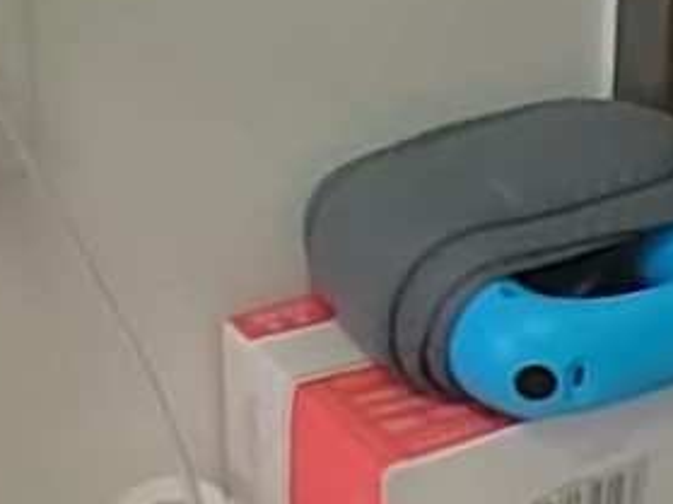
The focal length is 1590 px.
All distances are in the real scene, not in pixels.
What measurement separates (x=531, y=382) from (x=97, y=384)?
0.568 feet

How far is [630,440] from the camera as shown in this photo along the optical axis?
571 mm

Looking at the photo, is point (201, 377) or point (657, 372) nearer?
point (657, 372)

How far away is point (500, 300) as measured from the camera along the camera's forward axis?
20.10 inches

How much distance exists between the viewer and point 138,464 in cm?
60.2

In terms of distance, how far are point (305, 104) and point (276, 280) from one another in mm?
71

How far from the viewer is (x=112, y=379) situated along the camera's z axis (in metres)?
0.594

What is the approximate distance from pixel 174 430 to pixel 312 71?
150mm

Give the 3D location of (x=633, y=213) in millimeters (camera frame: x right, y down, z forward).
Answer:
(103, -13, 547)

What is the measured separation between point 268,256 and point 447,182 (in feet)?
0.300

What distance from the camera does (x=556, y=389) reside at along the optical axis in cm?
50.5

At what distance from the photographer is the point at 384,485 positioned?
509 mm

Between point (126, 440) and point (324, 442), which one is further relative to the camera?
point (126, 440)

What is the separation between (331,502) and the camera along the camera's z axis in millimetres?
543

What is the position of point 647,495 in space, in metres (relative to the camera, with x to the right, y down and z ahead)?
(0.113, 0.089, 0.579)

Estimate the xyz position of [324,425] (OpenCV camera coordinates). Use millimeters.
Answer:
(-4, 58, 537)

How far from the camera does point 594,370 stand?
20.28 inches

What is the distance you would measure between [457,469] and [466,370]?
0.033 m

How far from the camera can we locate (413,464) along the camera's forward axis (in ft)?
1.684

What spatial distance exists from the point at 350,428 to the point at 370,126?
6.31 inches
